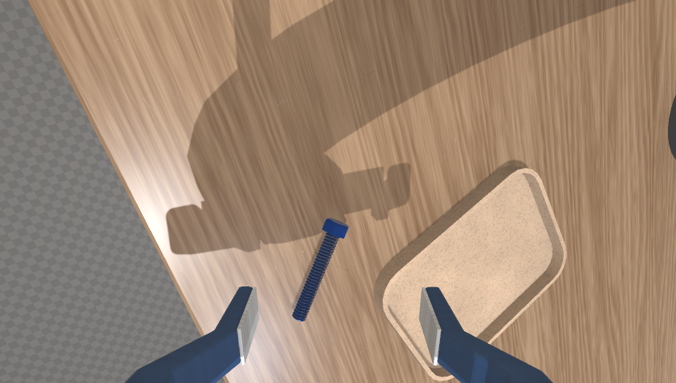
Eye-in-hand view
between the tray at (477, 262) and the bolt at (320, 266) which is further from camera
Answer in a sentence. Between the tray at (477, 262) and the bolt at (320, 266), the one lying at greater depth is the tray.
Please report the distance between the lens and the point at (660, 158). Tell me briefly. The point at (660, 158) is at a depth of 29.0 cm.
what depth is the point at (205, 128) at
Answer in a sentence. The range from the camera to the point at (205, 128) is 15.7 cm.
